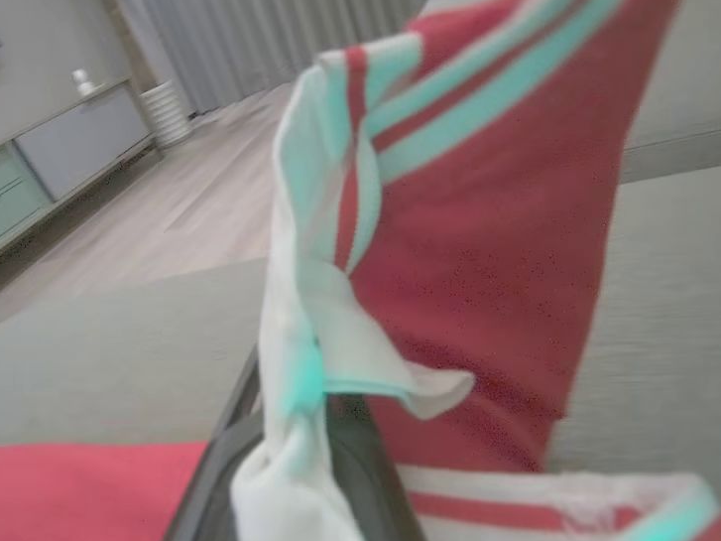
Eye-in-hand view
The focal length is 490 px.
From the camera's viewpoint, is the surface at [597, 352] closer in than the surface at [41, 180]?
Yes.

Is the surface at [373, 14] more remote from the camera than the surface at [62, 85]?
Yes.

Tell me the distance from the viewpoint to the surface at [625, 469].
About 0.5 feet.

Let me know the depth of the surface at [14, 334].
About 1.5 feet.

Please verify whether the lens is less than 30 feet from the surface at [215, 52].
Yes.

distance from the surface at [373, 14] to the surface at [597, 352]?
About 11.6 feet.

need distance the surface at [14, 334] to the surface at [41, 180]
About 6.7 feet.

